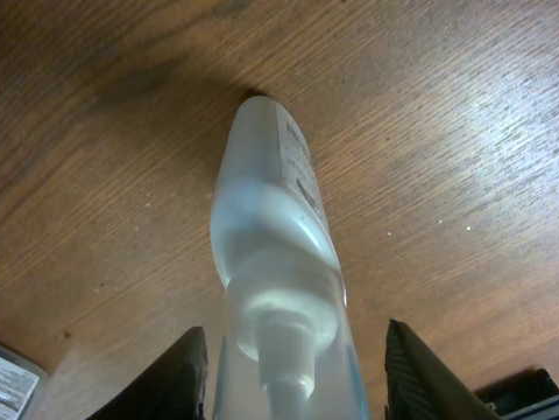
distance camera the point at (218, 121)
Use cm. Approx. 17.7 cm
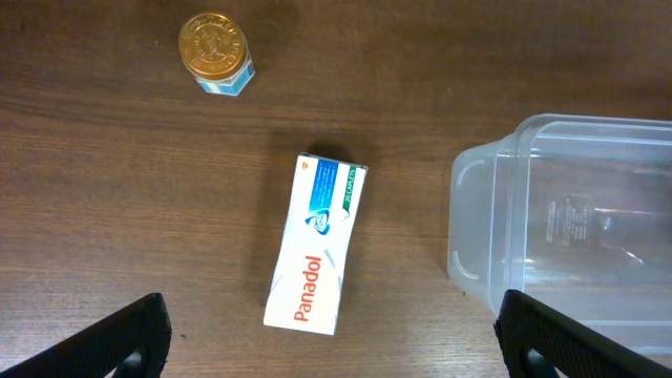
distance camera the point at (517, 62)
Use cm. Approx. 29.0 cm
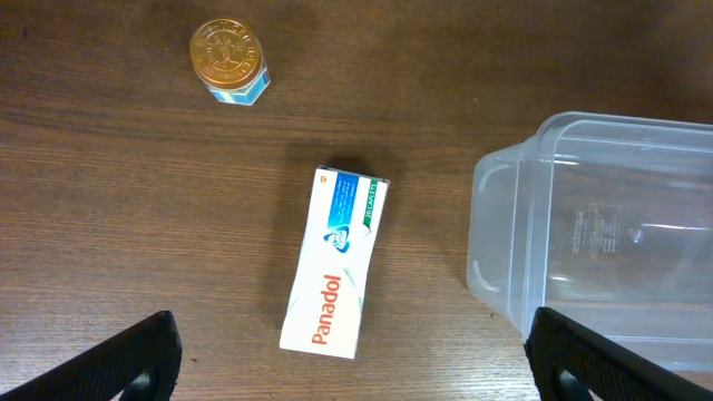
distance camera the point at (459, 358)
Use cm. Approx. 28.0 cm
